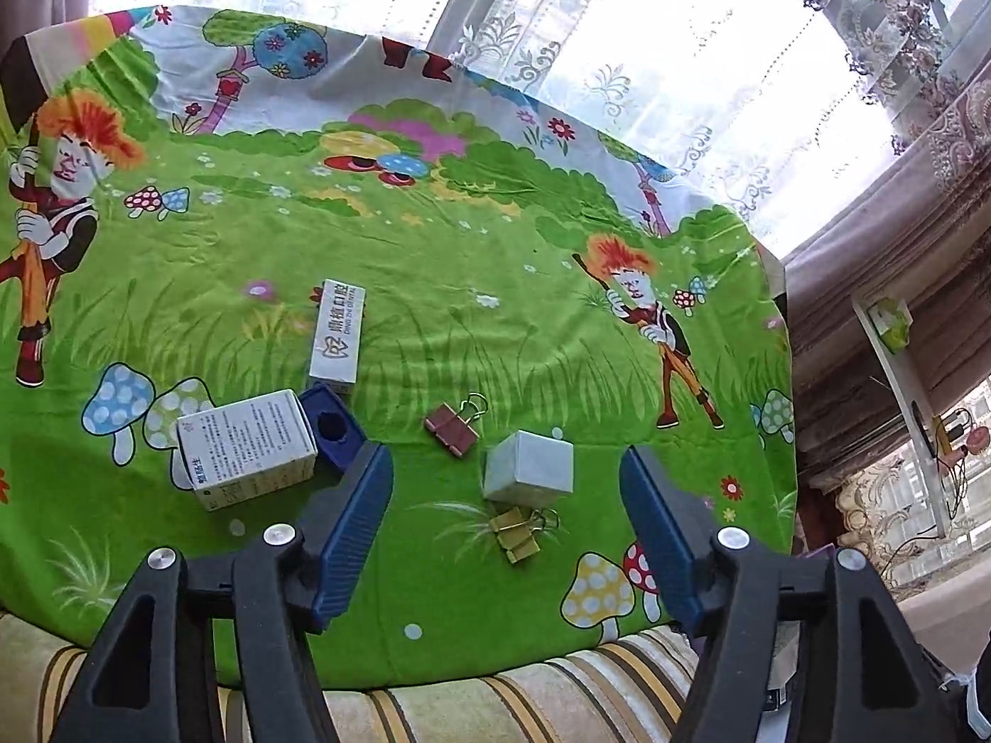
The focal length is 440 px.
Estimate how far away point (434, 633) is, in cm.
20.3
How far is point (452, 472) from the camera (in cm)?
26.8
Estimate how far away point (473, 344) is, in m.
0.334
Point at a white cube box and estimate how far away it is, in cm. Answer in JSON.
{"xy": [529, 469], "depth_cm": 24.3}
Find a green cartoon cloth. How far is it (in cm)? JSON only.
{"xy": [138, 263], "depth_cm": 23.1}
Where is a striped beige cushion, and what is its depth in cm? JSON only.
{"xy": [592, 690], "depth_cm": 17.9}
